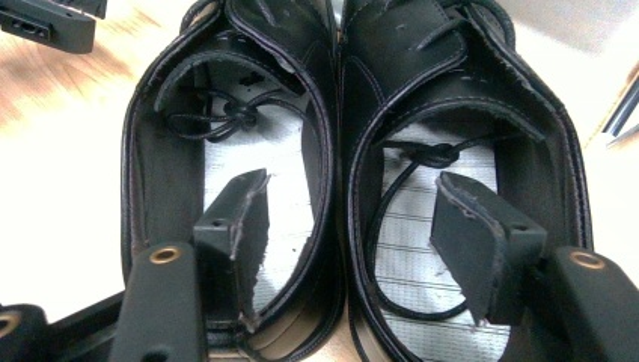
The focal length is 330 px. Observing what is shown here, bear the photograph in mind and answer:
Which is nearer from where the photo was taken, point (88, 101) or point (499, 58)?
point (499, 58)

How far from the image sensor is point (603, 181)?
0.636 ft

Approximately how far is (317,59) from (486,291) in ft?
0.342

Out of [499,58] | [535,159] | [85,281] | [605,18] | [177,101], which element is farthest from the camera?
[605,18]

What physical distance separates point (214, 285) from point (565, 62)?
267 mm

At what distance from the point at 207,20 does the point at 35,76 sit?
22.4 cm

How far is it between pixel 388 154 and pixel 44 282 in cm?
21.6

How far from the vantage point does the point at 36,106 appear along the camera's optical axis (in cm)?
24.2

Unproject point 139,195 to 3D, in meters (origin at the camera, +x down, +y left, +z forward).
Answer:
(0.006, 0.071, 0.129)

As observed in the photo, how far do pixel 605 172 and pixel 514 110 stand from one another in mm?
144

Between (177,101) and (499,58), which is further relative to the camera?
(177,101)

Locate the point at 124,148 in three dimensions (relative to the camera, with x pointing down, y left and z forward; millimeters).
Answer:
(-12, 75, 125)

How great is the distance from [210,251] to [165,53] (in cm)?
8.3

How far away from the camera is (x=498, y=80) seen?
0.351 ft

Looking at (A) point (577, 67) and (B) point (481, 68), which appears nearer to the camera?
(B) point (481, 68)

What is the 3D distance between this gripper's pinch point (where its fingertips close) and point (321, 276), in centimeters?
3.0

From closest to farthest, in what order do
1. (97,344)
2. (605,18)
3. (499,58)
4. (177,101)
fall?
(97,344) → (499,58) → (177,101) → (605,18)

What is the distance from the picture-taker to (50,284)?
193 mm

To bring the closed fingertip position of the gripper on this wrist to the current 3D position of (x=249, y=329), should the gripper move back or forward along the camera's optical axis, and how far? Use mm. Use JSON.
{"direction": "back", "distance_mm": 34}

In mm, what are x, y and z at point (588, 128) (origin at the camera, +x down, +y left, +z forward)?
(-33, -171, 207)

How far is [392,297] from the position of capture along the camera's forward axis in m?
0.156

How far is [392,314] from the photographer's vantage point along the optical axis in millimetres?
153

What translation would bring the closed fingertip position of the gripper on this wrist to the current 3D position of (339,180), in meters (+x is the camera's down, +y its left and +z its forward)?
(-0.007, 0.001, 0.011)

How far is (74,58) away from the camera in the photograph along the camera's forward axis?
0.256m

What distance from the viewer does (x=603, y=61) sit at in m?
0.222

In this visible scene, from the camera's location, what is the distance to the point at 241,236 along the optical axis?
0.247 ft

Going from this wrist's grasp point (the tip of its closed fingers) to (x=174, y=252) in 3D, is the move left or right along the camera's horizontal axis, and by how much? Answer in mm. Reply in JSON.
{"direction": "left", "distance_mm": 39}
